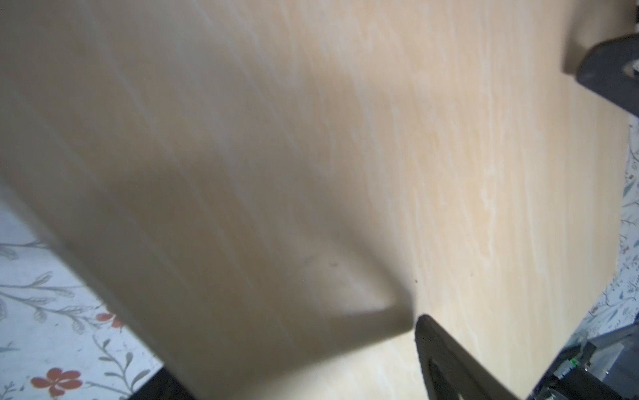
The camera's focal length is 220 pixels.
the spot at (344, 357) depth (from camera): 9.0 cm.
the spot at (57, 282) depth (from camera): 10.9 cm.
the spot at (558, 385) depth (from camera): 35.6 cm.
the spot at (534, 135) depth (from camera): 11.6 cm.
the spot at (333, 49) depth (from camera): 6.8 cm.
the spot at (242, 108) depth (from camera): 6.1 cm.
